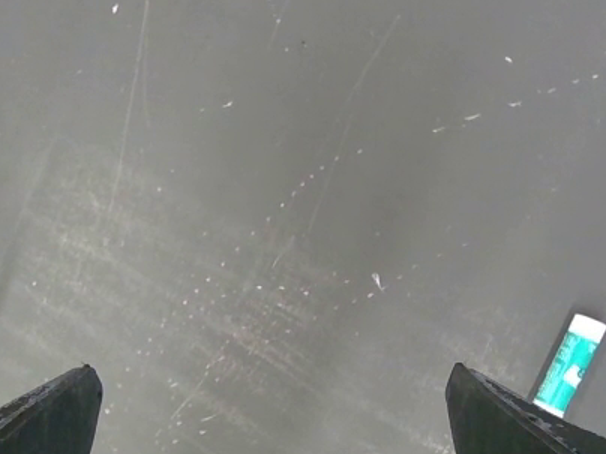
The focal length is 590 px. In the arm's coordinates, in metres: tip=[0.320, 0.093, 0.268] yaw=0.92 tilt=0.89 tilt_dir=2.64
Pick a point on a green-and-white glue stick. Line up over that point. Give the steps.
Green-and-white glue stick: at (569, 364)
Spot straight below the gripper: (345, 332)
Gap right in the image ≈ 0.139 m
Gap up in the image ≈ -0.017 m
Image right, in the arm's axes = (cos(yaw), sin(yaw)) = (cos(0.92), sin(0.92)) = (0.606, 0.796)
Image up, in the arm's axes = (-sin(yaw), cos(yaw)) = (-0.796, 0.606)
Move = gap right * image right + gap up * image up = 0.139 * (0.606, 0.796) + (-0.017) * (-0.796, 0.606) = (0.098, 0.100) m
New position = tip + move = (0.320, 0.093) + (0.098, 0.100) = (0.418, 0.193) m
Length of the move = sqrt(0.098^2 + 0.100^2) = 0.140 m
Lined up to begin with (within 0.02 m)? 0.140 >= 0.02, so no
